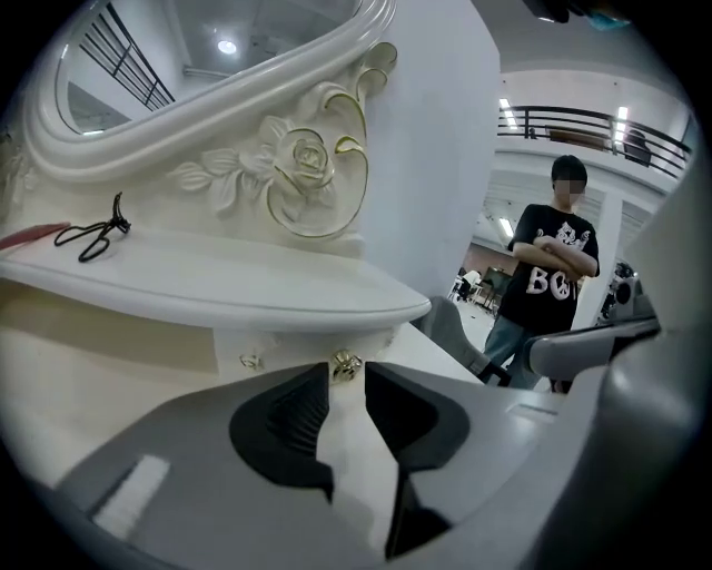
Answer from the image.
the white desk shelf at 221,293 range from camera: 7 cm
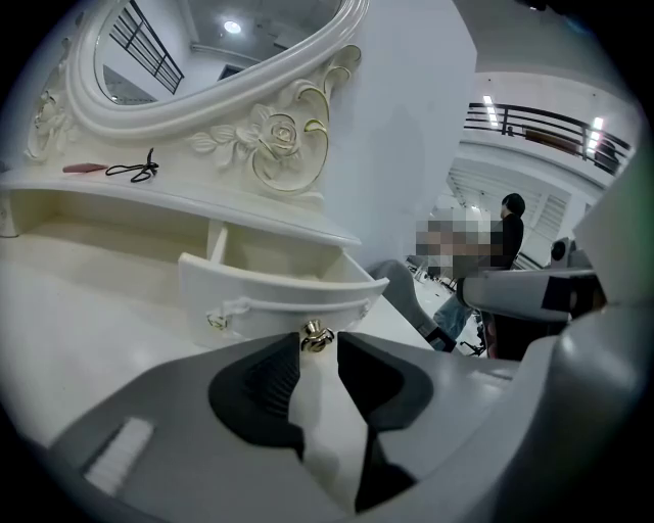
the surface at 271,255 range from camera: 16 cm
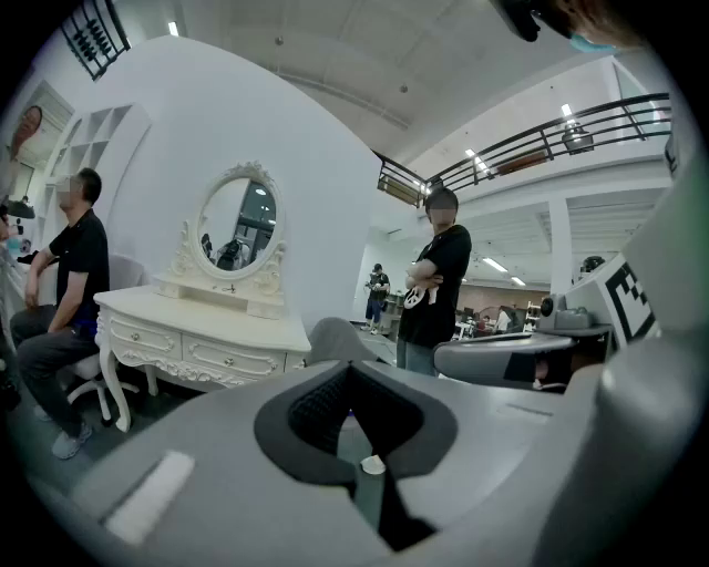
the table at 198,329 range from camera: 46 cm
